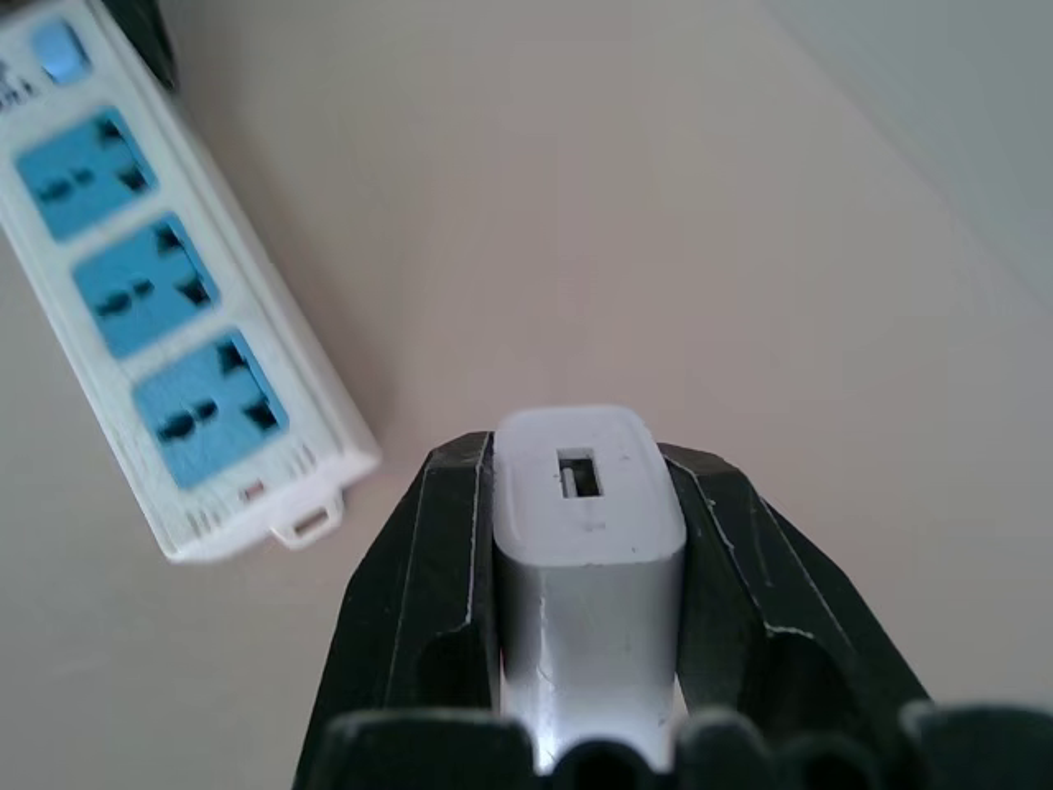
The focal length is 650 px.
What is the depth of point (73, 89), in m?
0.199
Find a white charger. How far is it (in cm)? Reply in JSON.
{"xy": [589, 534], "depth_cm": 7.3}
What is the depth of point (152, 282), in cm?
18.4
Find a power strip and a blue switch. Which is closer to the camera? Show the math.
Power strip: at (239, 436), depth ≈ 17.2 cm
Blue switch: at (56, 45), depth ≈ 19.9 cm
Compare the depths: 17.2 < 19.9
Closer to the camera: power strip
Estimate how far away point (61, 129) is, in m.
0.196
